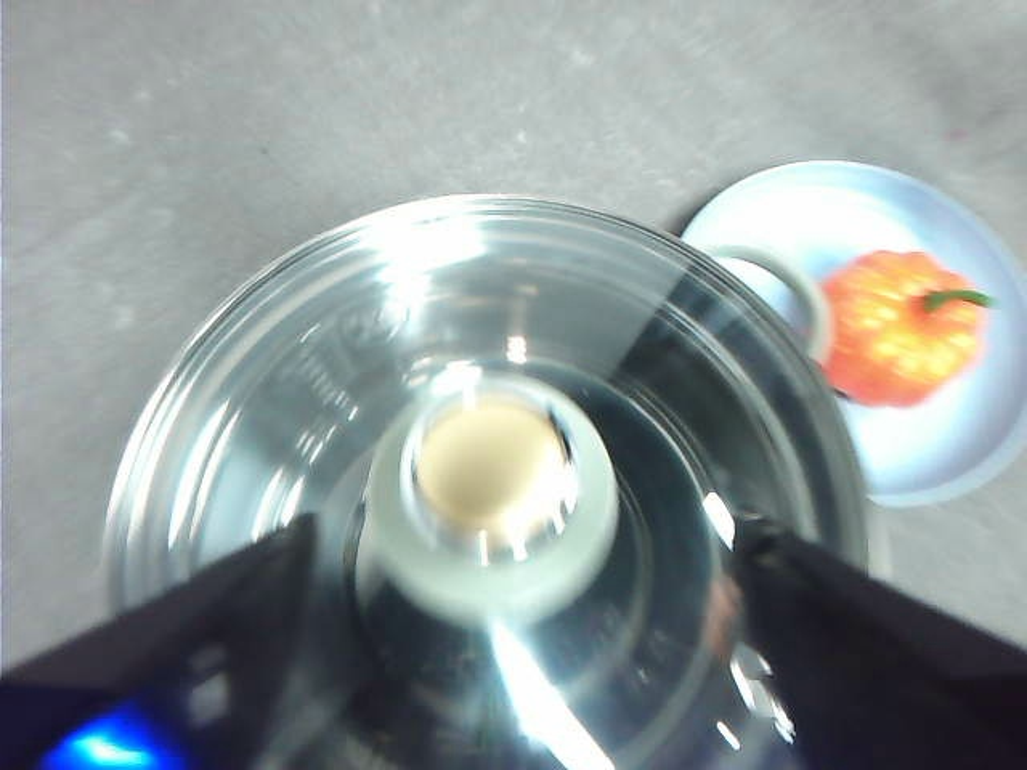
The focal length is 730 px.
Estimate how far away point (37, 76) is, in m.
0.47
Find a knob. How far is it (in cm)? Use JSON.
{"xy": [487, 502], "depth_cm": 18.1}
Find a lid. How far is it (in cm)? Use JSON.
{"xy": [291, 417], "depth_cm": 29.1}
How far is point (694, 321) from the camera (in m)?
0.27
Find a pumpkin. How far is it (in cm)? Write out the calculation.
Pixel: (904, 328)
Opposite edges: (905, 252), (905, 405)
Span in pixels = 405 - 252 = 153 px
Real span ≈ 7.8 cm
Depth = focal length · real span / span in pixels = 730 · 7.8 / 153 = 37.2 cm
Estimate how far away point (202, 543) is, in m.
0.26
